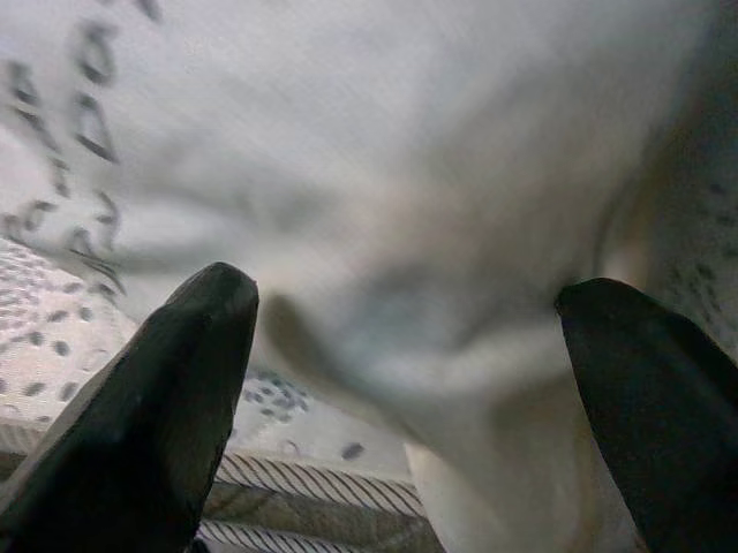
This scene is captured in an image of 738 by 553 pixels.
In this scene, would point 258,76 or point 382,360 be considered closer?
point 258,76

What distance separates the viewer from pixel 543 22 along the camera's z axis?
0.067 m

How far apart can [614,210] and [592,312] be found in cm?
2.1

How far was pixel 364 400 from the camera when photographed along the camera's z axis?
0.113m

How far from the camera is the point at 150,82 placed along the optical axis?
0.094 m

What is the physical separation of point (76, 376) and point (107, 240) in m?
0.104

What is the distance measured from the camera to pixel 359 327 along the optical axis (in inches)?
3.89

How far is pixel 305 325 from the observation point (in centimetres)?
10.4

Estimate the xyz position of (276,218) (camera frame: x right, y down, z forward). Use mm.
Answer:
(-19, -11, 94)

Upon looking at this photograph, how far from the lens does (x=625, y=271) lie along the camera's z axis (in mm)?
106

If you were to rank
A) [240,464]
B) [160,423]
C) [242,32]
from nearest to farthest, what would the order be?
1. [160,423]
2. [242,32]
3. [240,464]

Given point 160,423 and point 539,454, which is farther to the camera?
point 539,454

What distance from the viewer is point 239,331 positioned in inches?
3.40

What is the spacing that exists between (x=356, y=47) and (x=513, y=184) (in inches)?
1.32

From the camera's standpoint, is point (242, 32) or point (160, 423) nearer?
point (160, 423)

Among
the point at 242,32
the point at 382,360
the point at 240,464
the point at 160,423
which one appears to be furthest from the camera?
the point at 240,464

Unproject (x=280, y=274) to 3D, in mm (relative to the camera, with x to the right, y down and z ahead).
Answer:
(-19, 1, 102)

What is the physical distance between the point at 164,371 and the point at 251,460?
14.2cm

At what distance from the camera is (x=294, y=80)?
8.0 cm

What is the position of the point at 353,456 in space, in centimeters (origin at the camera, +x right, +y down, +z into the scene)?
(-0.7, 7.2, 18.4)

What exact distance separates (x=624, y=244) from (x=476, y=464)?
65 millimetres

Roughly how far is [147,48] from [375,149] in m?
0.052

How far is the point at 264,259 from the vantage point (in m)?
0.104
